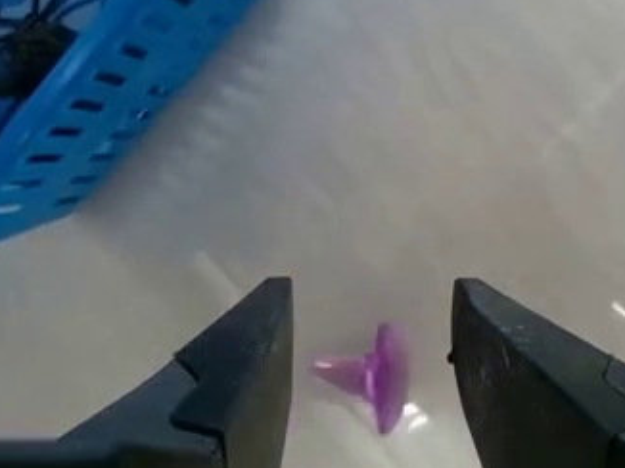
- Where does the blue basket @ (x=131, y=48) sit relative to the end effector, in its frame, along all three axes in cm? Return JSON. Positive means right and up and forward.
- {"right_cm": -5, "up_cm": 4, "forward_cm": 3}
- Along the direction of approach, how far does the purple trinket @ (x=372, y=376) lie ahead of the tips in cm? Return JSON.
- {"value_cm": 3}
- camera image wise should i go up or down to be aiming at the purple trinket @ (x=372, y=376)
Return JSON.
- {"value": "down"}
